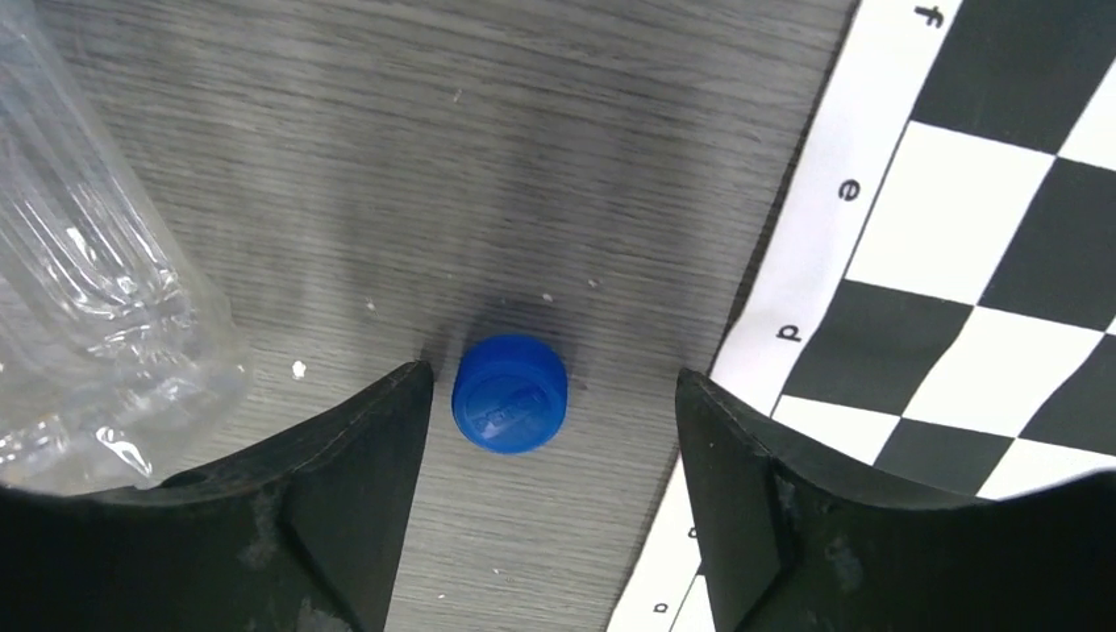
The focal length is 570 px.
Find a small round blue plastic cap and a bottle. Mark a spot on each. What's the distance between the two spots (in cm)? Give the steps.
Small round blue plastic cap: at (513, 385), depth ≈ 14.0 cm
Bottle: at (125, 369), depth ≈ 15.3 cm
Gap across the image ≈ 10.7 cm
Depth gap = 15.3 − 14.0 = 1.3 cm
Straight-line distance = √(gap across the image² + depth gap²) = √(10.7² + 1.3²) = 10.8 cm
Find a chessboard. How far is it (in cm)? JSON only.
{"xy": [920, 342], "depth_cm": 14.9}
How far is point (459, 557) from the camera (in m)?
0.186
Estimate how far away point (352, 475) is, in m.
0.098
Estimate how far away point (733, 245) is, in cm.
13.8
